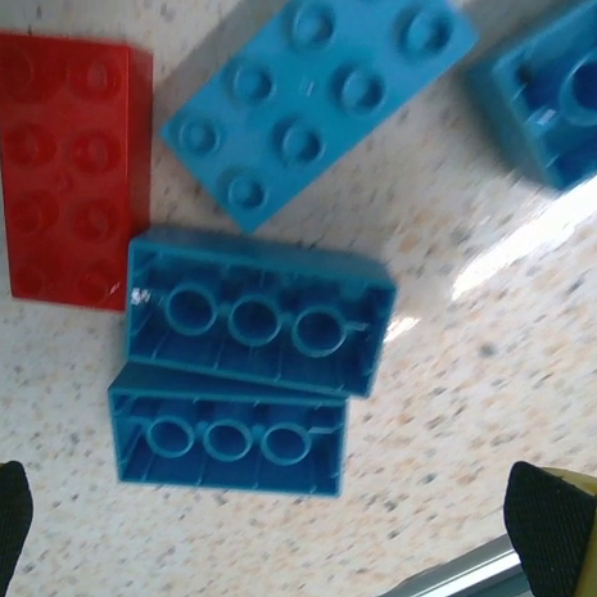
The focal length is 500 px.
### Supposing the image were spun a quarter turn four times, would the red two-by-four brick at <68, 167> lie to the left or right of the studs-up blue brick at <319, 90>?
left

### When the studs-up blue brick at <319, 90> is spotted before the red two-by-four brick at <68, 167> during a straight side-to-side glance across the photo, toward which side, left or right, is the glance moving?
left

